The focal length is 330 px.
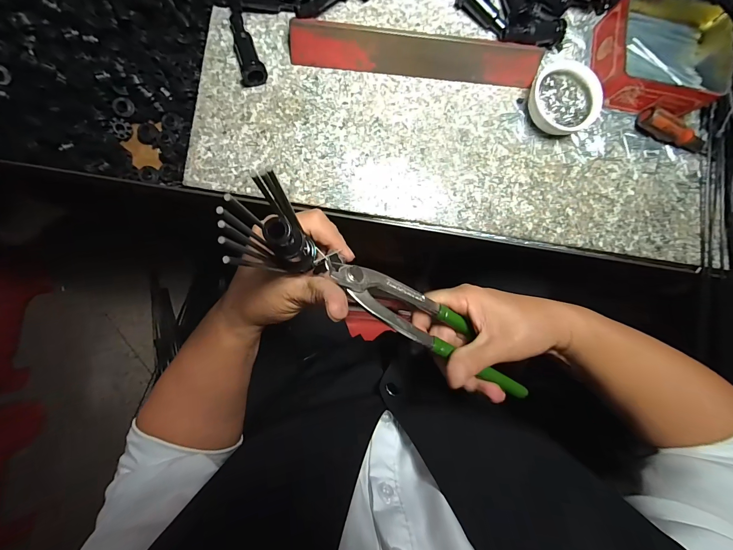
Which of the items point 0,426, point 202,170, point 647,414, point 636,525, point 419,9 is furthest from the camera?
point 0,426

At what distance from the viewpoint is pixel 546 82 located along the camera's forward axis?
1.176ft

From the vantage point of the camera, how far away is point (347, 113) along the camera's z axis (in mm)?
341

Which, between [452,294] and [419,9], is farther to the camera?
[419,9]

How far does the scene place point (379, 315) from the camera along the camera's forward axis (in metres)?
0.233

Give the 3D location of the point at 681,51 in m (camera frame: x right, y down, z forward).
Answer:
(0.360, -0.255, 0.373)

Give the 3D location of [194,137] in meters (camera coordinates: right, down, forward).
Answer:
(-0.171, -0.137, 0.324)

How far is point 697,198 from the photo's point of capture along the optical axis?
38.0 centimetres

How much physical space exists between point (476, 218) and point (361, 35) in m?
0.218

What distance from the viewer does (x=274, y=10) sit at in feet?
1.111

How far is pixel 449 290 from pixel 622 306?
2.001 ft

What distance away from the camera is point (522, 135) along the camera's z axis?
1.186ft

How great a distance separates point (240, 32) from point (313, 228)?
0.827 ft

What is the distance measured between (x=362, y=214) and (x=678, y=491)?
0.328 meters

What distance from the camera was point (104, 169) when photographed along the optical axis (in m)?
0.323

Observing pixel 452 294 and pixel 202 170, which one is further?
pixel 202 170

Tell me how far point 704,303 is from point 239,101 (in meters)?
0.564

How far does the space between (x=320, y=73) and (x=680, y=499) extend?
0.462 m

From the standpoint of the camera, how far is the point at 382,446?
25.7 centimetres

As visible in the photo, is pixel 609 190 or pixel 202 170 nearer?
pixel 202 170

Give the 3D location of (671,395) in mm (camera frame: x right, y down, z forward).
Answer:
(244, 96, 262)

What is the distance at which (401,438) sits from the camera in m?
0.264

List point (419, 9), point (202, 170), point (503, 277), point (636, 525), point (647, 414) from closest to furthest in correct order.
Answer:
1. point (636, 525)
2. point (647, 414)
3. point (202, 170)
4. point (419, 9)
5. point (503, 277)
